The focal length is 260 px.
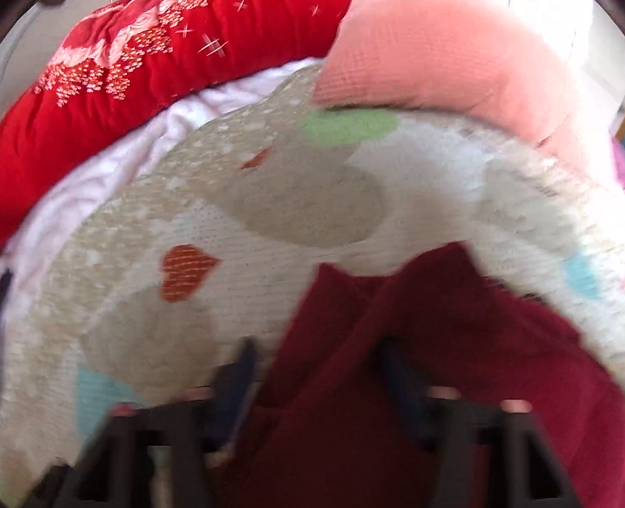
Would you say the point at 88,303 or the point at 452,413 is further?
the point at 88,303

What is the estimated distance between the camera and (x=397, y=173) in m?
0.191

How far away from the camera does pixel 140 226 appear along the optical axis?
0.183m

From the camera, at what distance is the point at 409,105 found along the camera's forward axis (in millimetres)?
226

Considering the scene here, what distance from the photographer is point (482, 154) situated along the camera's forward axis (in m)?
0.199

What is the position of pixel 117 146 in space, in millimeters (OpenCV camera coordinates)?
(-274, -160, 272)

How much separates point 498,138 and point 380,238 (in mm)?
209

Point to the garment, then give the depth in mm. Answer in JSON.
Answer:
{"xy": [460, 315], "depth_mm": 111}

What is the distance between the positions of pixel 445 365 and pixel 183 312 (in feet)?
0.489

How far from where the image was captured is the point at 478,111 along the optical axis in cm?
21.1

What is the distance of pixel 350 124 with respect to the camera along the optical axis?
0.732ft

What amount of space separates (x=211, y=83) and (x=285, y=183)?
0.276 meters

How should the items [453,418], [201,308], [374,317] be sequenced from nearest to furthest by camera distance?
[453,418] → [374,317] → [201,308]

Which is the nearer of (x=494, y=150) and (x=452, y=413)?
(x=452, y=413)

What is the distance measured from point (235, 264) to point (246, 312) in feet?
0.110

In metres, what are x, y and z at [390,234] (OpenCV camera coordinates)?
(0.051, -0.013, 0.165)

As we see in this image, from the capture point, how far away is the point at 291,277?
0.153 meters

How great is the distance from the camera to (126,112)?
0.807ft
